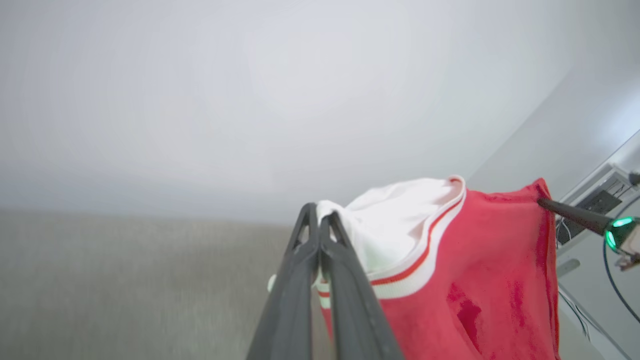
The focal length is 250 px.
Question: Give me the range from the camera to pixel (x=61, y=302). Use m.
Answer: 0.190 m.

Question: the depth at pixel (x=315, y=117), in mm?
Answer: 381 mm.

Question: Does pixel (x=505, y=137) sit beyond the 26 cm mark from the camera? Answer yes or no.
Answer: Yes.

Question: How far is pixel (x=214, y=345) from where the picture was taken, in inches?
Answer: 8.2 in.

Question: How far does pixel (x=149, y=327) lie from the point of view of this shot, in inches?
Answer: 7.9 in.

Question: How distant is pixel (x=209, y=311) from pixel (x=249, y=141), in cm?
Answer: 23.1 cm.

